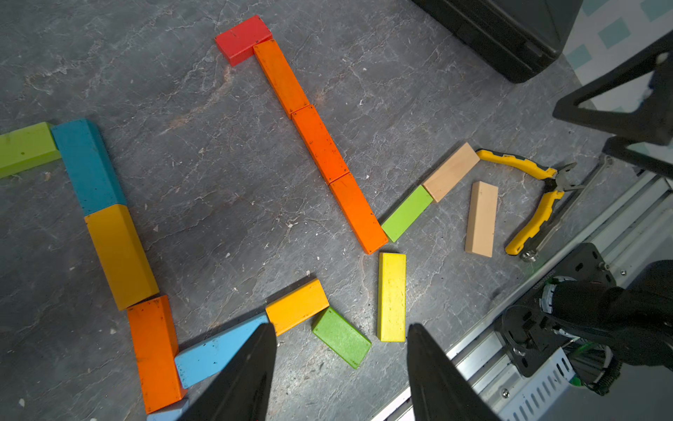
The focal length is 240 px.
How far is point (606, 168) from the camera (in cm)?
37.4
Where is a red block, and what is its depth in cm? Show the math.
Pixel: (242, 40)
Endpoints: (222, 53), (267, 28)
Apparent size = √((267 - 222)² + (53 - 28)²) = 51 px
Physical size ≈ 6.1 cm
Depth = focal length × physical size / apparent size = 240 × 6.1 / 51 = 28.7 cm
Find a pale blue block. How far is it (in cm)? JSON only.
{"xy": [222, 352], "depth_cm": 22.4}
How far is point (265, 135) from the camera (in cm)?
27.9
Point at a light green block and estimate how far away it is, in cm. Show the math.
Pixel: (406, 212)
Endpoints: (386, 234), (427, 192)
Apparent size = √((427 - 386)² + (234 - 192)²) = 59 px
Physical size ≈ 7.5 cm
Depth = focal length × physical size / apparent size = 240 × 7.5 / 59 = 30.5 cm
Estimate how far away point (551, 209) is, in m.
0.328
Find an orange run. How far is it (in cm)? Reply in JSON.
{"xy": [320, 145], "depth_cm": 27.5}
